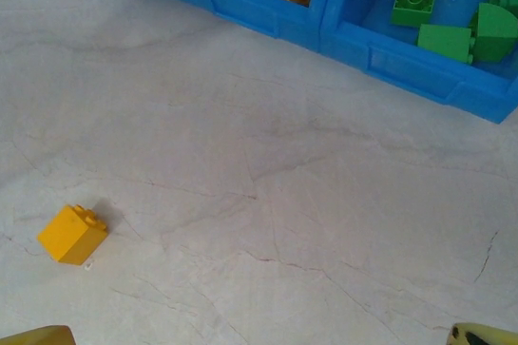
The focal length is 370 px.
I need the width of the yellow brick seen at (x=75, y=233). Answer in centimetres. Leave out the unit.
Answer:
4.8
